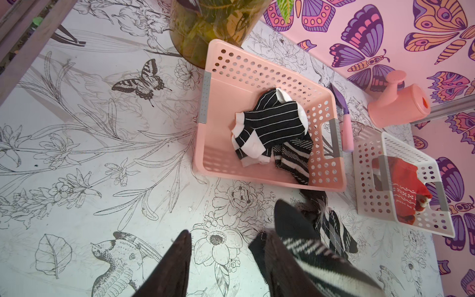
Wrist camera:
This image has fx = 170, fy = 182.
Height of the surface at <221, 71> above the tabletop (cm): 3
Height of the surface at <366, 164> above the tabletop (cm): 4
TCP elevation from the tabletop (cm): 19
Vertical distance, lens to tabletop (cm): 29
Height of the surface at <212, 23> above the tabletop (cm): 10
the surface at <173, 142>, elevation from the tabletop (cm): 0
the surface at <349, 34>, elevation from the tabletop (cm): 8
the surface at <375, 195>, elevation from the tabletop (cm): 5
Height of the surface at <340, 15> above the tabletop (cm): 10
